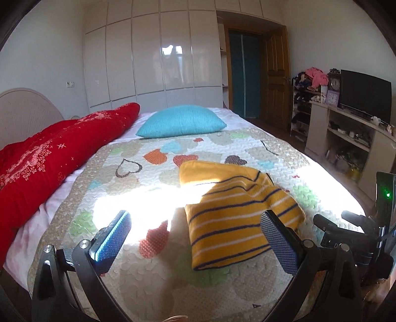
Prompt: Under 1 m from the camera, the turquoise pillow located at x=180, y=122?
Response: yes

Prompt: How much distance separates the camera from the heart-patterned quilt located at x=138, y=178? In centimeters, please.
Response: 46 cm

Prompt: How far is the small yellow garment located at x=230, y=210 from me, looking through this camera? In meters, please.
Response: 0.24 m

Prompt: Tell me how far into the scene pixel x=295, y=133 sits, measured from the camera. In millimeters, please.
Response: 2062 mm

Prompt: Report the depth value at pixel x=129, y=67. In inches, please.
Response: 67 in

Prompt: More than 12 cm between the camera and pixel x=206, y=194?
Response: yes

